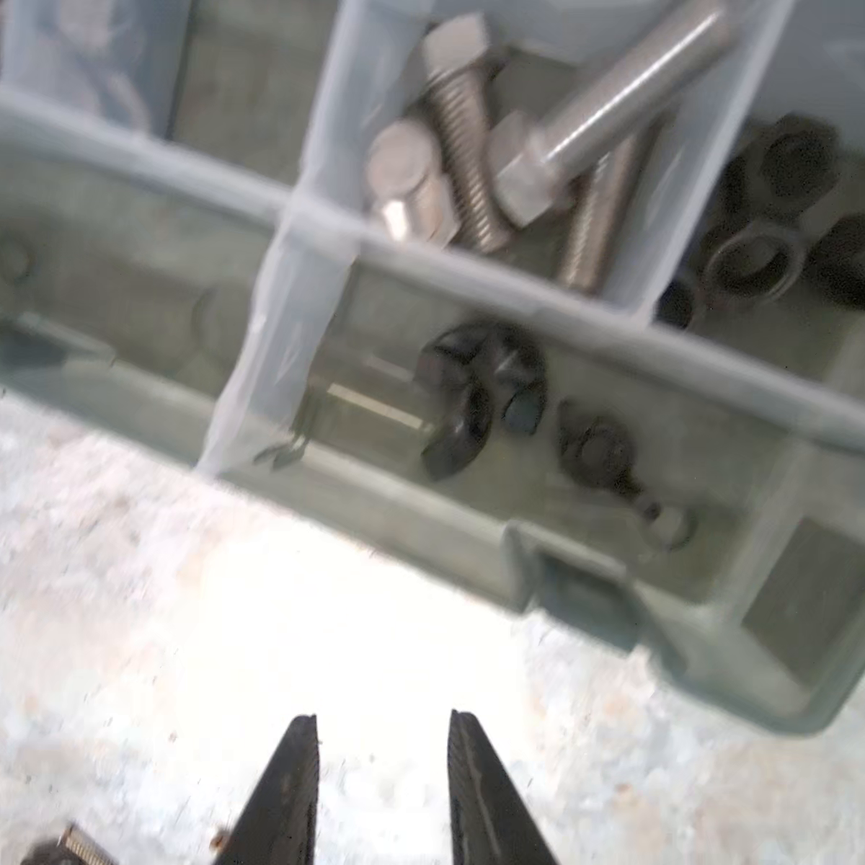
From the camera's view, is it untrue that the bolts seen at (605, 112) is not to the right of the nuts seen at (751, 262)?
no

If you crop this photo a little at a time from the bottom edge, which of the nuts seen at (751, 262) or the bolts seen at (605, 112) gets cut off first?
the nuts

A vertical line sweeps across the photo from left to right. Which does it reach last, the bolts seen at (605, 112) or the nuts seen at (751, 262)?
the nuts

